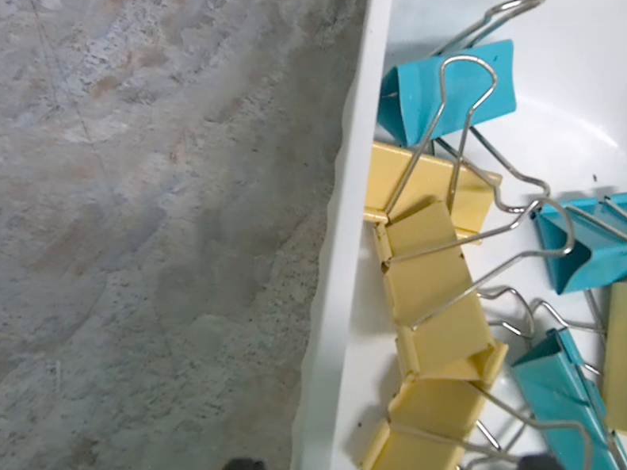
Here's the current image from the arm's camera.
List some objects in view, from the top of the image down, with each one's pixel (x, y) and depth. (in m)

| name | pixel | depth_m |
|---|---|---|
| yellow binder clip | [431, 176] | 0.178 |
| yellow binder clip | [444, 331] | 0.157 |

